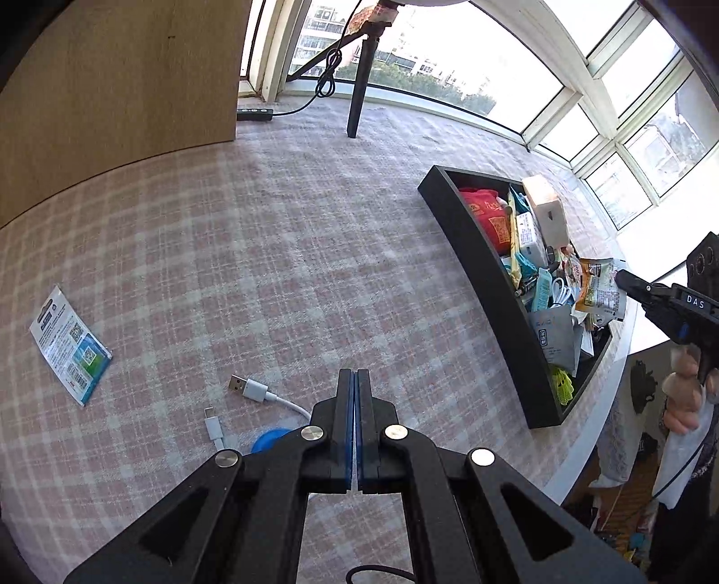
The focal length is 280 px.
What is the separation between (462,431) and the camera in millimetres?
227

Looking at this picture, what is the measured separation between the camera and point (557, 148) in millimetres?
866

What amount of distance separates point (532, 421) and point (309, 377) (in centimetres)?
25.8

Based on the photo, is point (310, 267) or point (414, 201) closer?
point (310, 267)

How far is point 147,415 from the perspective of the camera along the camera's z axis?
146mm

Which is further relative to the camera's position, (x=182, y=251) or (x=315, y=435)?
(x=182, y=251)

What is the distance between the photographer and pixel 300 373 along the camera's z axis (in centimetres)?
20.3

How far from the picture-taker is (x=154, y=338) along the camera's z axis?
170mm

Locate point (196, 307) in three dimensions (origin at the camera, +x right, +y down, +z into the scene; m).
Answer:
(-0.126, 0.002, 0.192)

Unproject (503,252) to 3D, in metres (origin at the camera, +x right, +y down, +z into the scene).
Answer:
(0.184, -0.065, 0.304)

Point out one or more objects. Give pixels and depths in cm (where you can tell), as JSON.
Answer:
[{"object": "white USB cable", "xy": [256, 391]}, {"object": "black tray", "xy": [477, 261], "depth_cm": 29.1}, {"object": "snack packet", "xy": [600, 288]}, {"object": "blue-and-white card", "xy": [70, 346]}, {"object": "wooden board", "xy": [113, 90]}, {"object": "blue disc", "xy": [270, 440]}]

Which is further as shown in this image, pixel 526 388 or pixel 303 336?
pixel 526 388

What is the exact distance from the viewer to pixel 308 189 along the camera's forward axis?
27.8 centimetres

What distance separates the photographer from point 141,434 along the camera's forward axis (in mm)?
139

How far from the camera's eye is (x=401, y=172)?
35.0 cm

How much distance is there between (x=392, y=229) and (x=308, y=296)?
0.422ft

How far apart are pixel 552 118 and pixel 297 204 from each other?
949 mm

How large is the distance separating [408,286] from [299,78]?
40.8 cm
